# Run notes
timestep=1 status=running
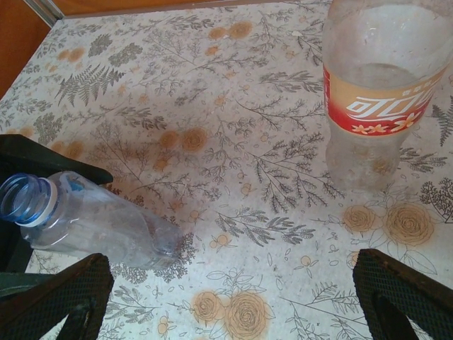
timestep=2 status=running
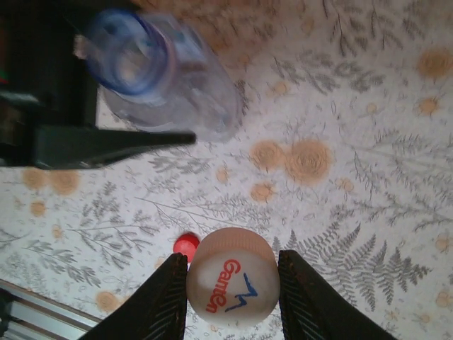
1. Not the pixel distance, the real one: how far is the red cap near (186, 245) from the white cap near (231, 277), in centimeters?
22.1 cm.
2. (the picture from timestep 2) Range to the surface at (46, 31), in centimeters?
12.6 cm.
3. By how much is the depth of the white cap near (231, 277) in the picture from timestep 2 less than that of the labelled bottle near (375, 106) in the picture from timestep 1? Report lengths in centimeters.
6.1 cm.
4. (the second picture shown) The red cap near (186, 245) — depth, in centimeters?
29.9 cm.
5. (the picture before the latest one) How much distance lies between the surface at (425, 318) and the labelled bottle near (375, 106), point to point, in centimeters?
11.6 cm.
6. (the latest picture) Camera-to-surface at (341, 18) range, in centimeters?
25.6 cm.
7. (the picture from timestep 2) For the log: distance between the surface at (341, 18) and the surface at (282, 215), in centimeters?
19.8 cm.
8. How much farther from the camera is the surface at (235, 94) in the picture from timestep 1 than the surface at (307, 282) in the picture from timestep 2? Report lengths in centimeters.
31.4 cm.
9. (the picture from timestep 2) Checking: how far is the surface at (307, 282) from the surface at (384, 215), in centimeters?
24.6 cm.
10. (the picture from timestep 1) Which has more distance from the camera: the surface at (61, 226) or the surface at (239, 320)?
The surface at (239, 320).
